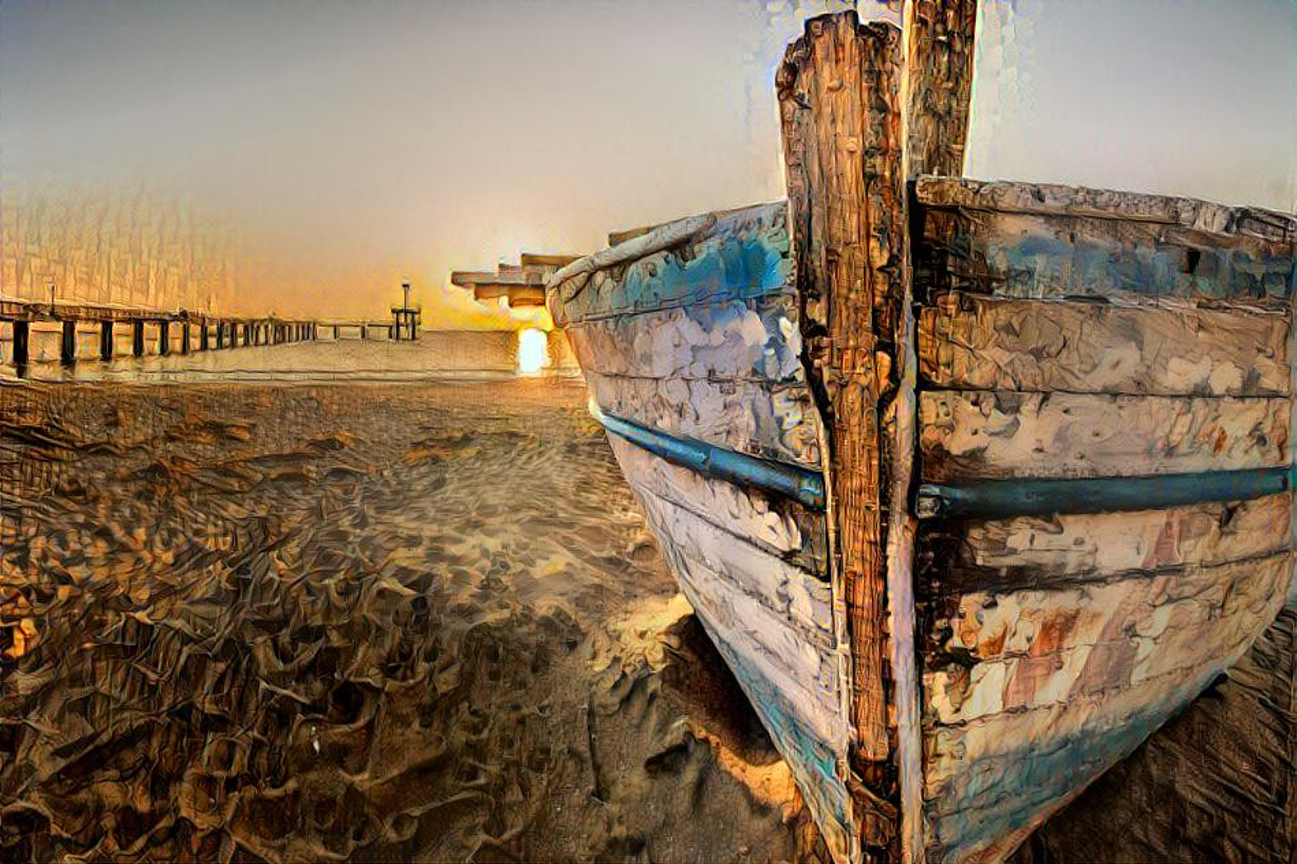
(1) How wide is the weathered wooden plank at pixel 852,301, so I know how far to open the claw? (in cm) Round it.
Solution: 18 centimeters.
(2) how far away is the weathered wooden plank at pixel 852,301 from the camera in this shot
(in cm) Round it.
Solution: 119 centimeters.
